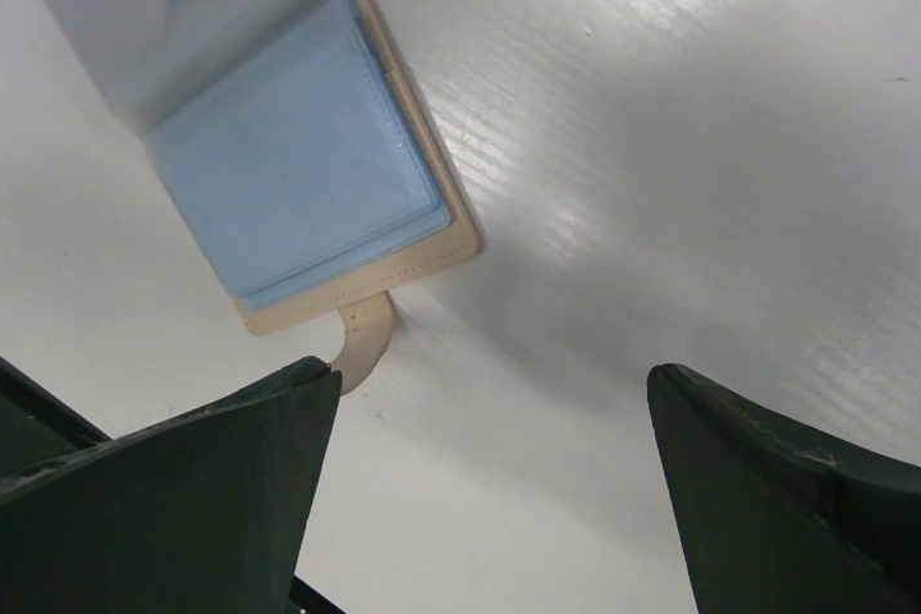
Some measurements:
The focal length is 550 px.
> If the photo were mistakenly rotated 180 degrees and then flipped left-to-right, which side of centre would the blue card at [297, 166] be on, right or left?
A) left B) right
A)
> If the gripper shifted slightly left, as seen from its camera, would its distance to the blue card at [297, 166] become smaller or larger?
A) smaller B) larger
A)
